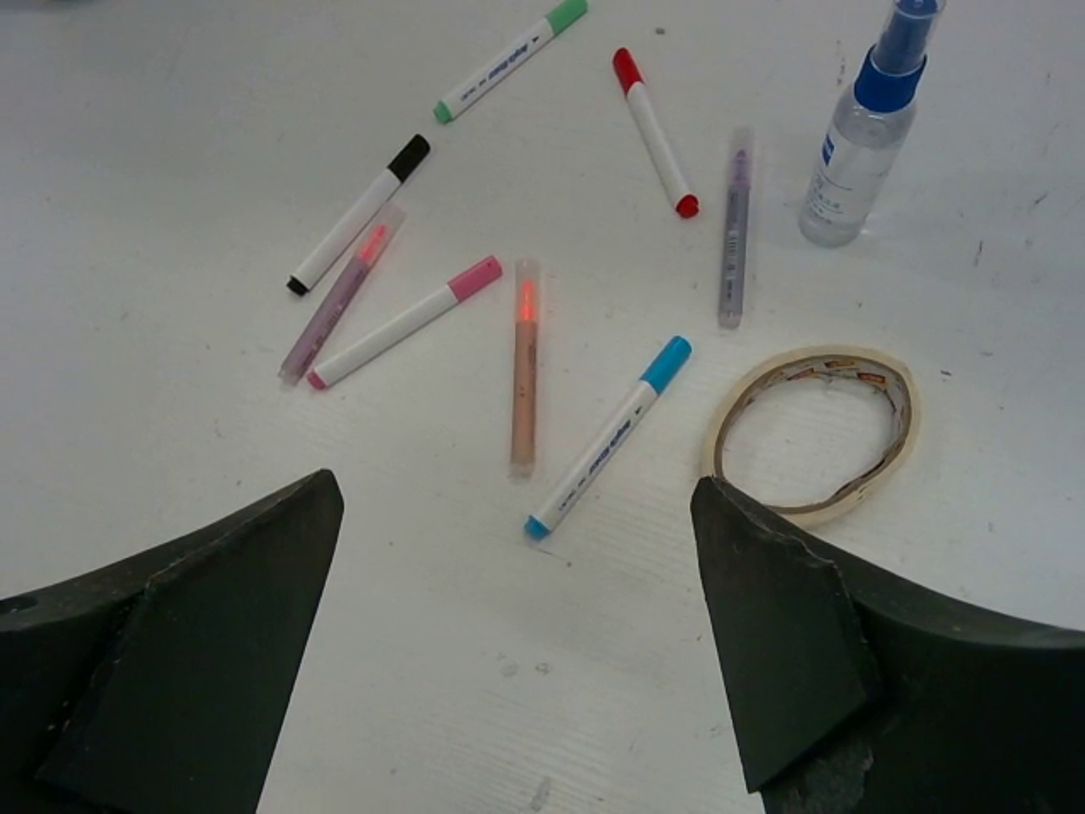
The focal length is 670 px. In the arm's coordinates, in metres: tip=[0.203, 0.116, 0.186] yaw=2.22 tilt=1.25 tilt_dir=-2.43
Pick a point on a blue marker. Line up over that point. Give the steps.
Blue marker: pixel (668, 363)
Where the gripper would land: (595, 582)
Error right in the image ≈ 0.039 m
Error up in the image ≈ 0.105 m
Image right, in the arm's axes = (cos(yaw), sin(yaw)) = (cos(2.22), sin(2.22)) = (-0.605, 0.797)
Image up, in the arm's axes = (-sin(yaw), cos(yaw)) = (-0.797, -0.605)
Move = error right × image right + error up × image up = 0.039 × (-0.605, 0.797) + 0.105 × (-0.797, -0.605) = (-0.107, -0.032) m
Goal = tip + move = (0.203, 0.116) + (-0.107, -0.032) = (0.096, 0.084) m
Distance to move = √((-0.107)² + (-0.032)²) = 0.112 m
Lined up before the move (within 0.02 m)? 0.112 ≥ 0.02, so no
